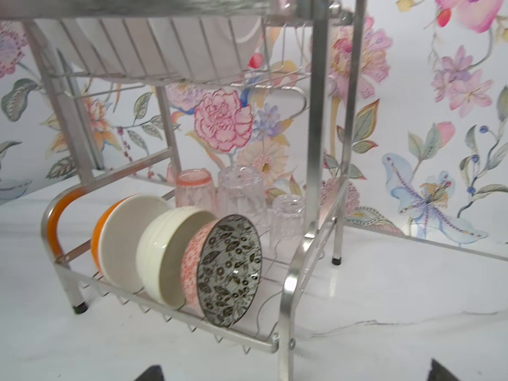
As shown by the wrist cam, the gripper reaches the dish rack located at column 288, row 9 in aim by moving up.
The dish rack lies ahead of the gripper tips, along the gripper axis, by 122 millimeters.
